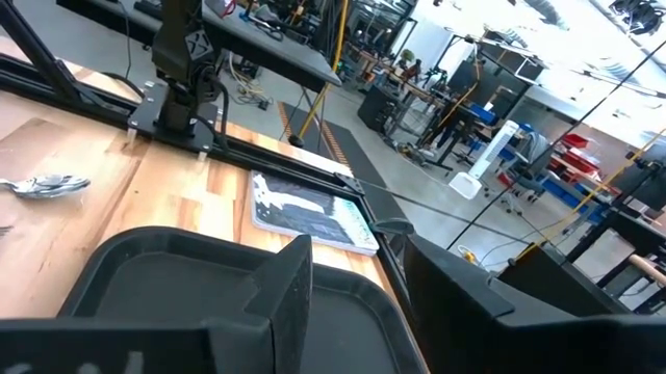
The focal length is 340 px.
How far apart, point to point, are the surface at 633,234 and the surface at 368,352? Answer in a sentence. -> As the crow flies, the surface at 633,234 to the surface at 368,352 is 2.81 m.
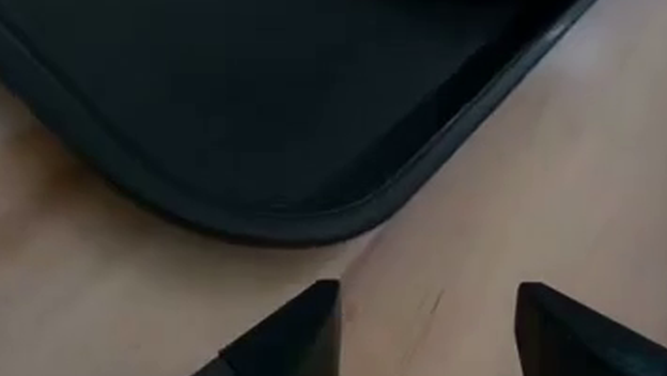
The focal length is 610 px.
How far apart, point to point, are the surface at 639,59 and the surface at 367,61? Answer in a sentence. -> As the crow flies, the surface at 639,59 to the surface at 367,61 is 0.21 m.
